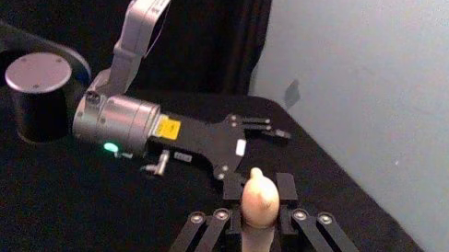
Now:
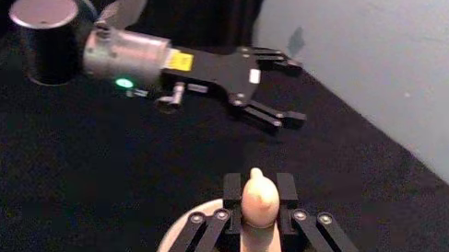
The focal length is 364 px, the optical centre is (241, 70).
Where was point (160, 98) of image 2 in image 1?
[146, 167]
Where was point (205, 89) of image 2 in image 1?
[190, 159]
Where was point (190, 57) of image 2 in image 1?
[178, 124]
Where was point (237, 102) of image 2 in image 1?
[221, 176]
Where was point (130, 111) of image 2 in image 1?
[118, 164]
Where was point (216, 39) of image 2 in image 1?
[213, 83]
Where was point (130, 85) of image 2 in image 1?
[116, 149]
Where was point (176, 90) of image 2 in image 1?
[161, 159]
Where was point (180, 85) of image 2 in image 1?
[165, 154]
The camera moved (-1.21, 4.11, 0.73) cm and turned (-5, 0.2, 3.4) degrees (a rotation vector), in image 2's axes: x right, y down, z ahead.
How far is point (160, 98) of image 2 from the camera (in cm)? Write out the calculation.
Same point in image 1: (146, 167)
Lens distortion: small
With the camera's turn undone = (146, 167) rotated by (5, -0.2, -3.4) degrees = (151, 139)
Parallax in y = 139 − 98 = 41 px
Pixels from centre = 139 − 70 = 69 px
Depth = (focal length × move down − pixels from centre × move ahead) ÷ parallax = (364 × 4.11 − 69 × 0.73) ÷ 41 = (1496.04 − 50.37) ÷ 41 = 1445.67 ÷ 41 = 35.3 cm
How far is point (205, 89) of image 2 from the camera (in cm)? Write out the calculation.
Same point in image 1: (190, 159)
Lens distortion: small
With the camera's turn undone = (190, 159) rotated by (5, -0.2, -3.4) degrees = (194, 129)
Parallax in y = 129 − 89 = 40 px
Pixels from centre = 129 − 70 = 59 px
Depth = (focal length × move down − pixels from centre × move ahead) ÷ parallax = (364 × 4.11 − 59 × 0.73) ÷ 40 = (1496.04 − 43.07) ÷ 40 = 1452.97 ÷ 40 = 36.3 cm
